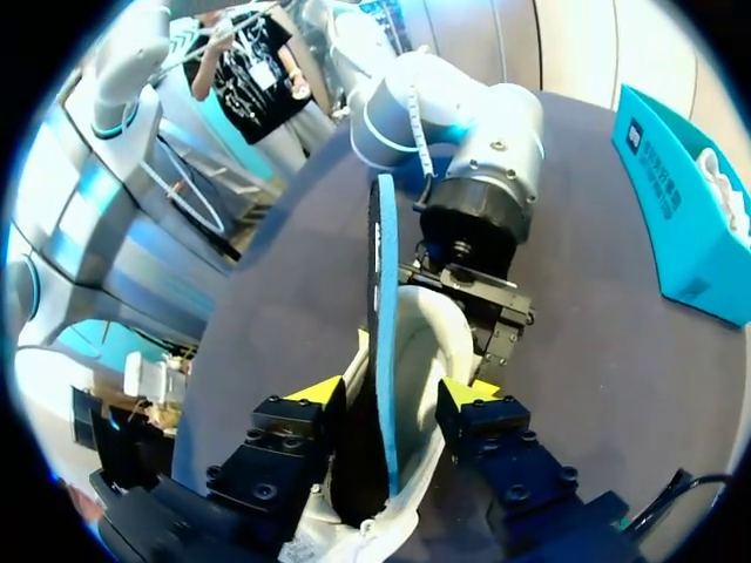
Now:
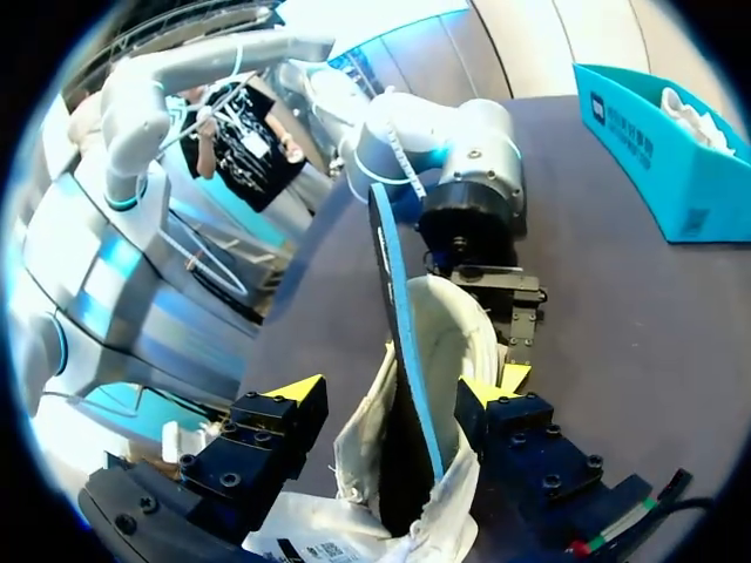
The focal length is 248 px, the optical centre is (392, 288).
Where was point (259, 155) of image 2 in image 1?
[264, 87]
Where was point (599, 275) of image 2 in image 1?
[588, 305]
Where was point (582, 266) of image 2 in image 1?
[574, 292]
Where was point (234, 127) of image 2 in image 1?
[243, 55]
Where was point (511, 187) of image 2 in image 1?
[527, 191]
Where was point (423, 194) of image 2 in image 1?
[430, 171]
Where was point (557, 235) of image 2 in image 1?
[558, 250]
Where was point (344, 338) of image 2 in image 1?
[316, 303]
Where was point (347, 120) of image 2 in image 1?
[365, 69]
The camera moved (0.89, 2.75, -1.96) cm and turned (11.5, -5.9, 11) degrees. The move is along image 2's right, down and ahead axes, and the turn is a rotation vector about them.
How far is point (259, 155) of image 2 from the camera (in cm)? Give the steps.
Same point in image 1: (264, 87)
Lens distortion: too large to triangulate
Depth by eye ≈ 100.1 cm
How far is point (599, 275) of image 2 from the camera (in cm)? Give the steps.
Same point in image 1: (588, 305)
Lens distortion: too large to triangulate
Depth by eye ≈ 19.1 cm
